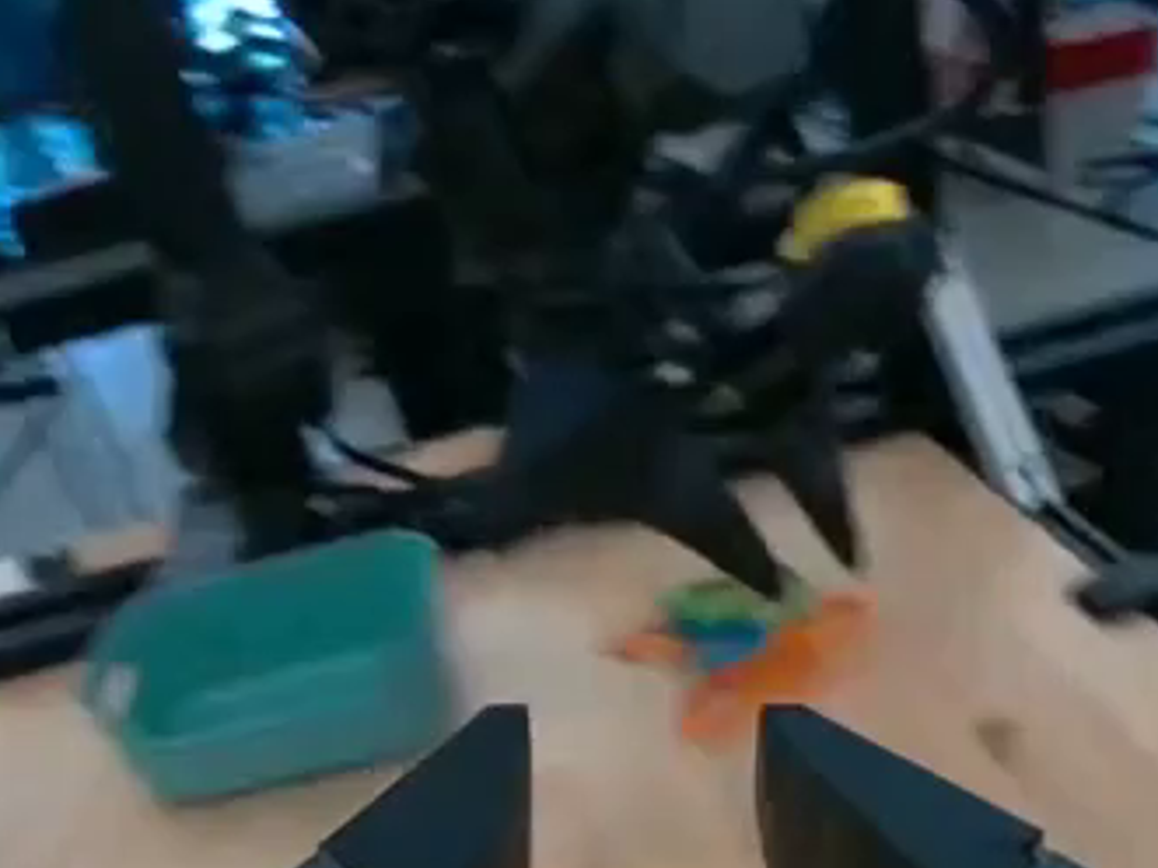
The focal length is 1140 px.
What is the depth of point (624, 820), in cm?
41.4
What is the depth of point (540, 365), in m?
0.356
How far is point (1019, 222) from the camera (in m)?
3.489
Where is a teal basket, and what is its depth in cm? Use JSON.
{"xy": [267, 673], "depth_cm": 54.5}
